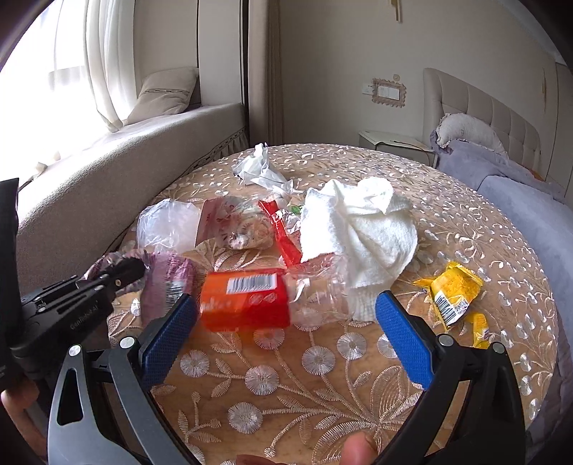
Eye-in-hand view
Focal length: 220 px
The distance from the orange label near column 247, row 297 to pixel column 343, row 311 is 0.095 m.
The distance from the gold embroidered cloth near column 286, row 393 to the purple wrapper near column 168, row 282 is 0.136 m.
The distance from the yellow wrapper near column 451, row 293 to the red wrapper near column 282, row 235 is 0.166 m.
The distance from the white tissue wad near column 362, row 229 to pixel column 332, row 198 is 0.040 m.
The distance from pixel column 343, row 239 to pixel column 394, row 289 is 0.081 m.
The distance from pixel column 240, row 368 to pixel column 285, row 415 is 0.049 m.
